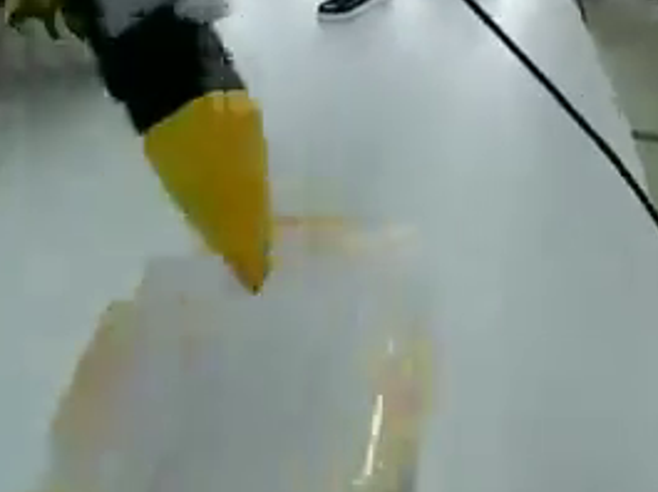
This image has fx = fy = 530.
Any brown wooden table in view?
no
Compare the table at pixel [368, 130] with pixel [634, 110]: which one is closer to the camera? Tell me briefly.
The table at pixel [368, 130] is nearer the lens.
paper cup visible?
no
